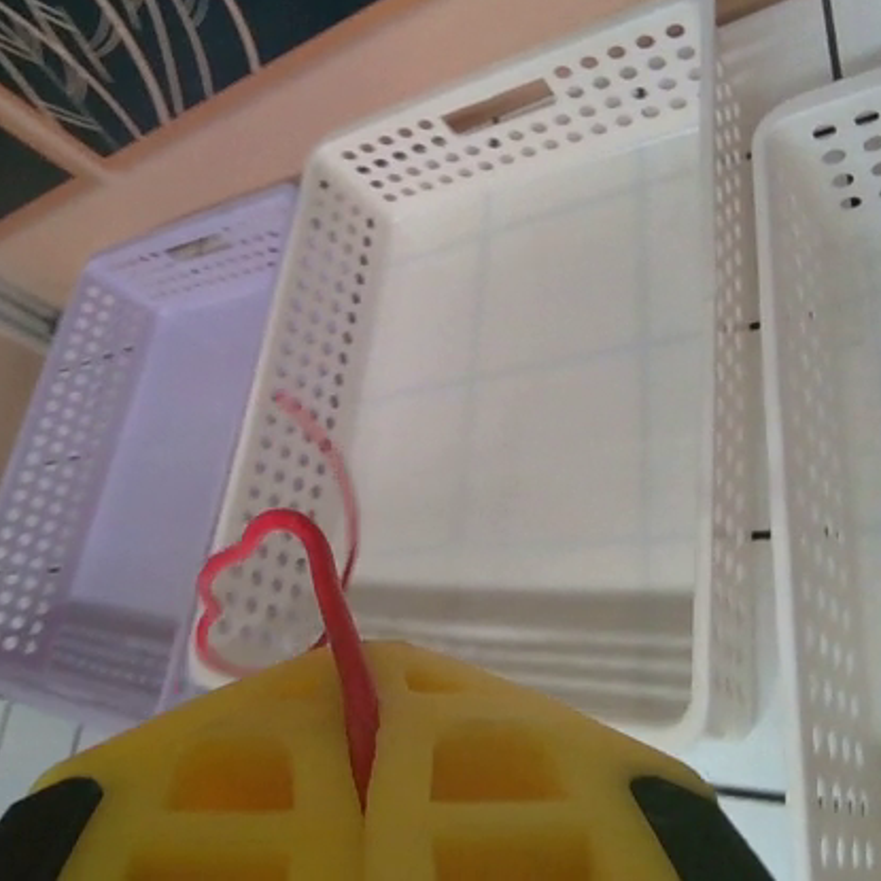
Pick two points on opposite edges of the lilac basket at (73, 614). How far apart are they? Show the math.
Actual span ≈ 33.6 cm
Edge pixels: (49, 707), (197, 215)
Span in the image = √((197 − 49)² + (707 − 215)²) = 514 px
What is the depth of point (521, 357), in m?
0.47
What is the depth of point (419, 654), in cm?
8.6
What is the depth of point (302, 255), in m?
0.52
